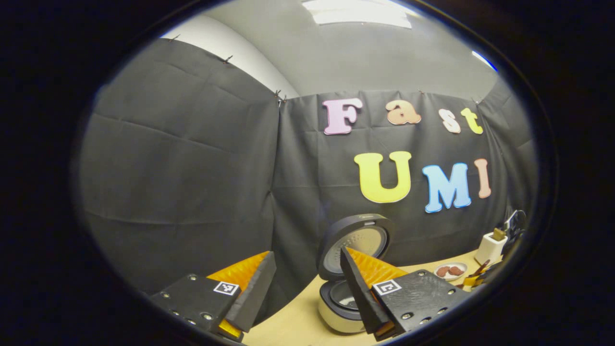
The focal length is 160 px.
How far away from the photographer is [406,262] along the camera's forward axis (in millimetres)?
637

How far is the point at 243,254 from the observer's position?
2.293ft

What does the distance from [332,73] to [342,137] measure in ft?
6.96

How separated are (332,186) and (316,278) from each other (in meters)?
0.62

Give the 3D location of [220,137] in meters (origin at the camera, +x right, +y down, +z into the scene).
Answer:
(-0.467, -0.229, 0.713)

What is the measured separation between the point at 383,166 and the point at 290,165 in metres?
0.61

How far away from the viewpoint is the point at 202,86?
0.56 m

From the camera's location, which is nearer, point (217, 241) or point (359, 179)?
point (217, 241)

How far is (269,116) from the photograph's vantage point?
1151 millimetres

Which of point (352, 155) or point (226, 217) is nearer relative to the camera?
point (226, 217)

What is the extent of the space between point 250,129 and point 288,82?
91.69 inches

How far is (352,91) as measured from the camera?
109.4 centimetres

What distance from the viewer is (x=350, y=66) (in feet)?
6.22

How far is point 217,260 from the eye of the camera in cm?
54.4

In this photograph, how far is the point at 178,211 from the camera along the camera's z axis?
44.3 centimetres

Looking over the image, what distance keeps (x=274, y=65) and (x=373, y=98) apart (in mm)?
2195

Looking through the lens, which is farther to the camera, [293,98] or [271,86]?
[271,86]

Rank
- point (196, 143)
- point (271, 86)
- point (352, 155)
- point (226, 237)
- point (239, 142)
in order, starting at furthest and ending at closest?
point (271, 86) > point (352, 155) > point (239, 142) > point (226, 237) > point (196, 143)

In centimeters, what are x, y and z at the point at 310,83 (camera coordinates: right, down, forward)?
(6.7, -203.5, 254.4)

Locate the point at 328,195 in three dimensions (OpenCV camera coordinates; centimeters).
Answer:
(12.8, 14.6, 91.2)

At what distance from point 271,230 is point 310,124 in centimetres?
91.9

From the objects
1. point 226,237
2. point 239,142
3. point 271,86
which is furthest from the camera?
point 271,86

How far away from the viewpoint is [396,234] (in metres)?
0.71
